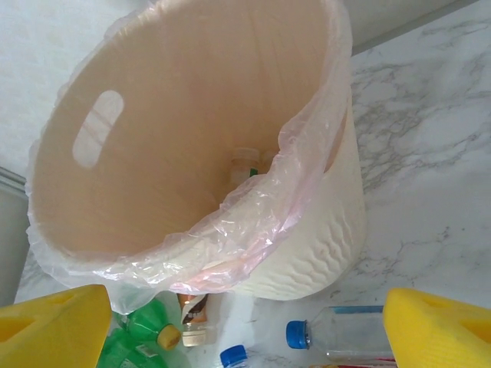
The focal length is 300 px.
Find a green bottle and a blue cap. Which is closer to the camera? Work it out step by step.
Green bottle: pixel (147, 325), depth ≈ 42.9 cm
Blue cap: pixel (295, 327), depth ≈ 35.1 cm
Depths: 35.1 < 42.9
Closer to the camera: blue cap
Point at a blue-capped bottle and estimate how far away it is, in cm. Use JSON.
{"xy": [348, 333], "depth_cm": 34.3}
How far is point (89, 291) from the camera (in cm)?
8.4
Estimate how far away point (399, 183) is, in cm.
40.9
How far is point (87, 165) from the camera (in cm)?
29.5
